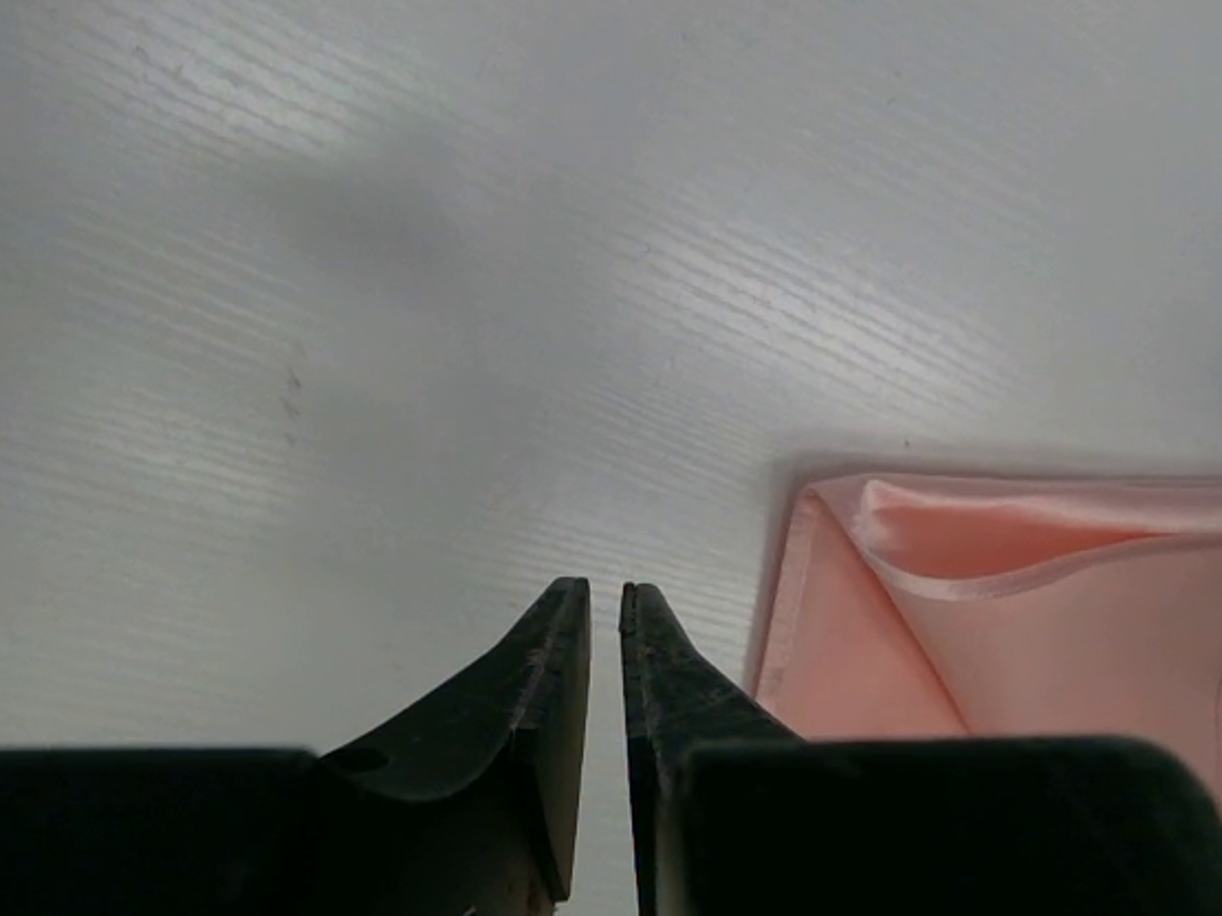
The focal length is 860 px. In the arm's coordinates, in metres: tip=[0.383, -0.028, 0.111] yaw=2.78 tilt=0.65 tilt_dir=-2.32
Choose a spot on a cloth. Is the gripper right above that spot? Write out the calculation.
Cloth: at (1152, 611)
Going straight down, the gripper lands at: (520, 460)
Offset right in the image ≈ 0.238 m
Offset up in the image ≈ -0.078 m
Image right, in the arm's axes = (cos(yaw), sin(yaw)) = (cos(2.78), sin(2.78)) = (-0.935, 0.354)
Image up, in the arm's axes = (-sin(yaw), cos(yaw)) = (-0.354, -0.935)
Move = offset right × image right + offset up × image up = 0.238 × (-0.935, 0.354) + (-0.078) × (-0.354, -0.935) = (-0.195, 0.157) m
Target = tip + move = (0.383, -0.028) + (-0.195, 0.157) = (0.188, 0.129) m
Length of the move = √((-0.195)² + 0.157²) = 0.250 m
Lined up (within 0.02 m)? 0.250 ≥ 0.02, so no
